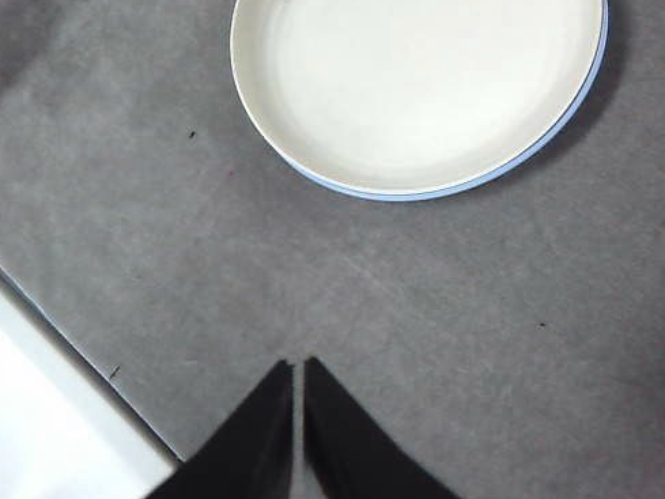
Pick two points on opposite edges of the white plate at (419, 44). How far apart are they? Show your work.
Physical size ≈ 20.8 cm
Opposite edges: (230, 54), (603, 54)
Size in pixels = 603 − 230 = 373 px
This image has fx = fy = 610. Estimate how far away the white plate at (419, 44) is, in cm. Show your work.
Distance = focal length × physical size ÷ size in pixels = 610 × 20.8 ÷ 373 = 34.0 cm
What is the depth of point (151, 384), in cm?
36.2
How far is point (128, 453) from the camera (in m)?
0.35
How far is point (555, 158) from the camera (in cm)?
32.5
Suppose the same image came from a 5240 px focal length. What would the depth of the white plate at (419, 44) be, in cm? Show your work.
Distance = focal length × physical size ÷ size in pixels = 5240 × 20.8 ÷ 373 = 292.2 cm
